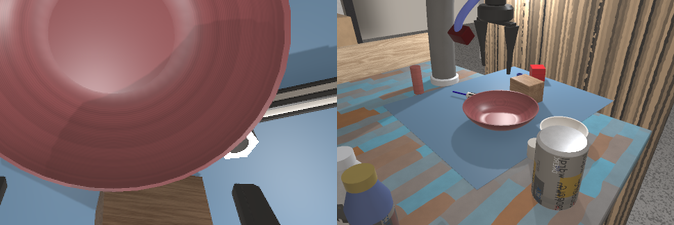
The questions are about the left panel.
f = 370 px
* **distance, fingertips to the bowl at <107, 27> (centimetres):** 13
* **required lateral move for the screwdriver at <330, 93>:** right
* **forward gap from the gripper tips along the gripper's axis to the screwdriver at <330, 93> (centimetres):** 11
